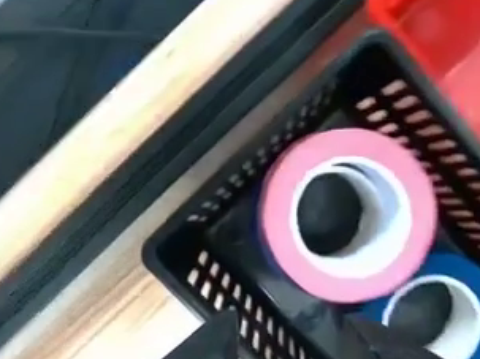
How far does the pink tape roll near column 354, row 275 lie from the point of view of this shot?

~18 centimeters

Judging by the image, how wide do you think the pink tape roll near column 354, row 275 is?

~6 centimeters

